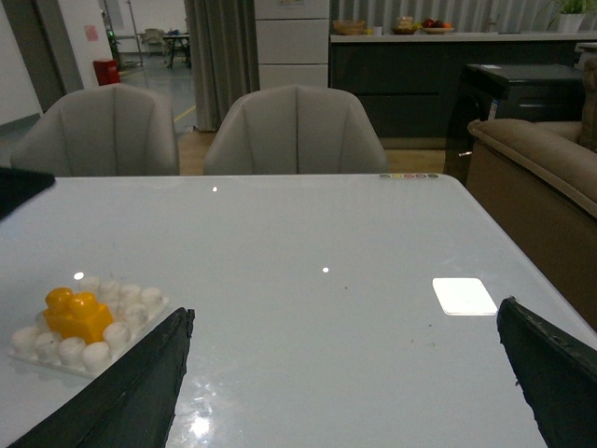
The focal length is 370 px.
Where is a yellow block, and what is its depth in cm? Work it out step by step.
Location: (76, 313)
Edge pixels: (45, 309), (111, 322)
Apparent size = √((111 − 45)² + (322 − 309)²) = 67 px
Physical size ≈ 7.3 cm
Depth = focal length × physical size ÷ apparent size = 370 × 7.3 ÷ 67 = 40.3 cm
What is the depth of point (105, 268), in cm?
57.7
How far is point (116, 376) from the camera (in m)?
0.073
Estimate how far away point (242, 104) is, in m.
0.981
